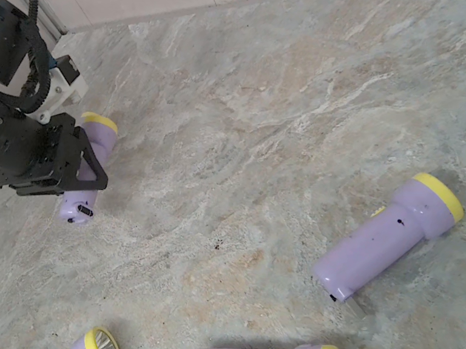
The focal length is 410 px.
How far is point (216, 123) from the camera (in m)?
0.547
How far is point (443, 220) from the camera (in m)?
0.325
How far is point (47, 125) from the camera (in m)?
0.425
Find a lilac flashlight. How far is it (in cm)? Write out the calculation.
Position in the image: (423, 211)
Opposite edges: (324, 287), (448, 189)
Apparent span = √((448 − 324)² + (287 − 189)²) = 158 px
Real span ≈ 12.3 cm
Depth = focal length × real span / apparent span = 410 × 12.3 / 158 = 31.9 cm
